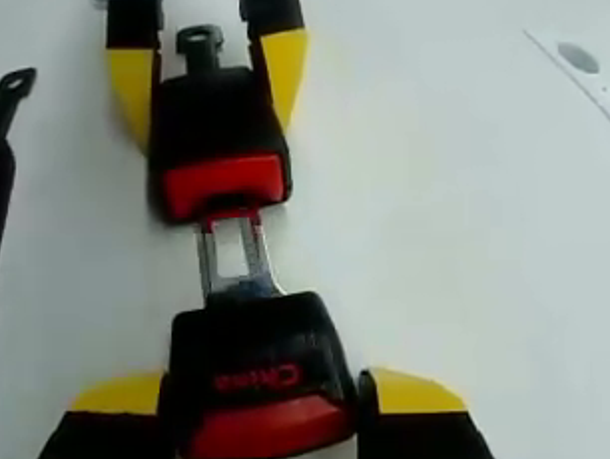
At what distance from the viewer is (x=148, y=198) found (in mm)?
166

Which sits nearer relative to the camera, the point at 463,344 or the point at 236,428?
the point at 236,428

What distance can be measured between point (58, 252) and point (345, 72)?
173 millimetres

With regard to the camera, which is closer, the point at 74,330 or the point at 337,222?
the point at 74,330

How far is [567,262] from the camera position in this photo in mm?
158

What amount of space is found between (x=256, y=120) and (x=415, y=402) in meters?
0.112

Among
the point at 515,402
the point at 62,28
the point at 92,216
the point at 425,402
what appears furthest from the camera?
the point at 62,28

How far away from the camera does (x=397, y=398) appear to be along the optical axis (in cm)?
9.5

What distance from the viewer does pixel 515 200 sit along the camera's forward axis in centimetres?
17.6

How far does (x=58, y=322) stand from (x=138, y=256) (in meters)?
0.040

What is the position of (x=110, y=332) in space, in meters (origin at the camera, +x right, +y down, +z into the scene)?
(-0.066, 0.037, 0.133)

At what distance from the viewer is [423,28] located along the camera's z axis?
0.853 feet

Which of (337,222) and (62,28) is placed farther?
(62,28)

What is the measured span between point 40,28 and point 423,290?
32.3cm

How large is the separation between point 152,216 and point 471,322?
0.129m

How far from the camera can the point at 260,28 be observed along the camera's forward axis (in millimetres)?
162

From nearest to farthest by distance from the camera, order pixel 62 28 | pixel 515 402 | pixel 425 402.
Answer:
pixel 425 402 < pixel 515 402 < pixel 62 28

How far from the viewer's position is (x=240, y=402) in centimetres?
10.0

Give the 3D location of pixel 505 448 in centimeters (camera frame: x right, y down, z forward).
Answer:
(6.9, 7.3, 11.6)

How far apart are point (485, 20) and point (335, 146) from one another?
7.77 inches

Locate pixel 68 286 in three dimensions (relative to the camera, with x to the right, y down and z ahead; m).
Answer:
(-0.088, 0.023, 0.141)

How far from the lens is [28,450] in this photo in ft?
0.342

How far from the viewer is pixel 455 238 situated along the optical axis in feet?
0.534
